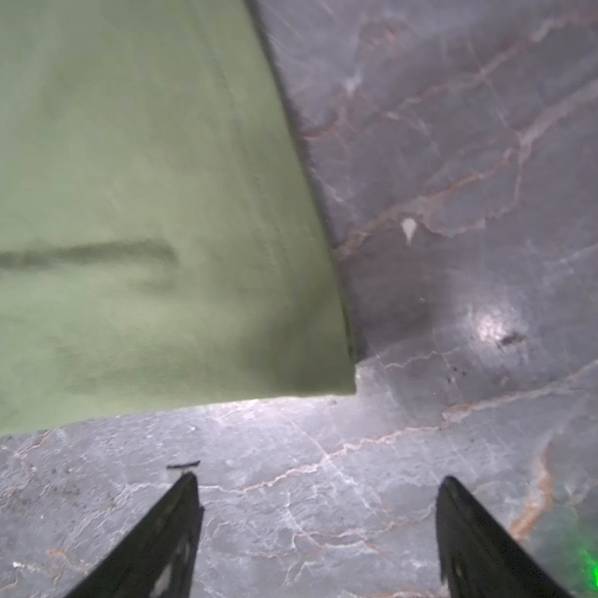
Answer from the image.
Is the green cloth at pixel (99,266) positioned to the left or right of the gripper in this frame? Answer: Left
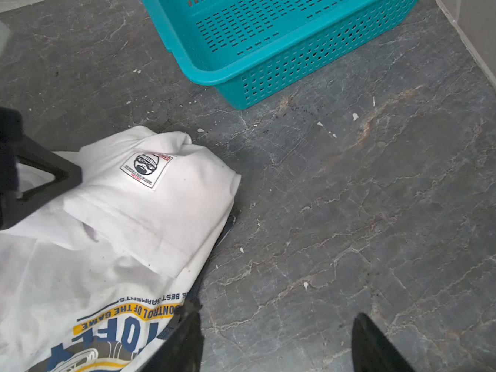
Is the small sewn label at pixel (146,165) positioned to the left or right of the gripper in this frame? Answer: Left
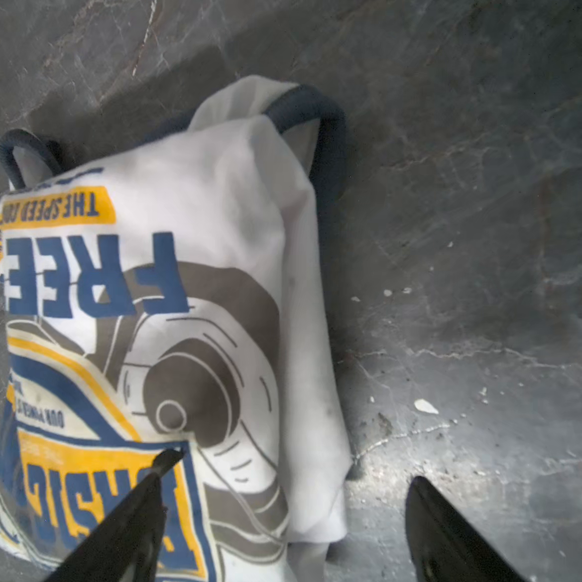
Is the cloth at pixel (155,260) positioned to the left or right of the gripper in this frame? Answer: Left
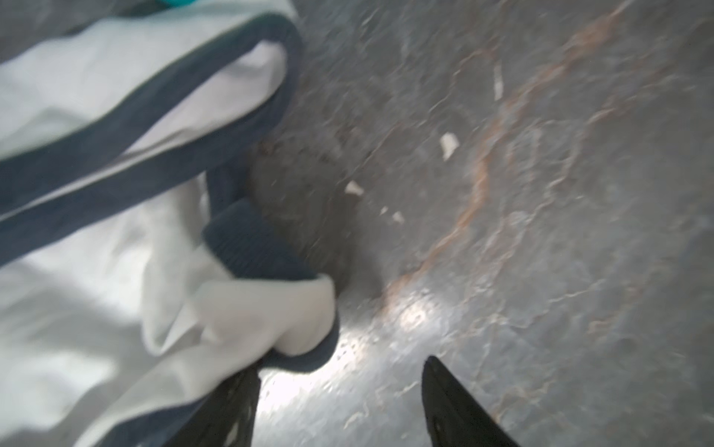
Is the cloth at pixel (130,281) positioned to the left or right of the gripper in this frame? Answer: Left
